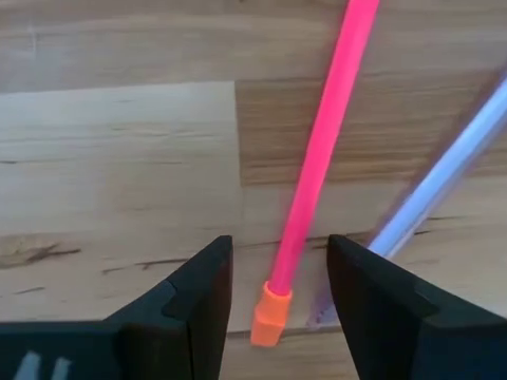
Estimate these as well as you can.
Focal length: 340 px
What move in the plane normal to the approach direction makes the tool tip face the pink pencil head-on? left: 0.004 m, then down: 0.023 m
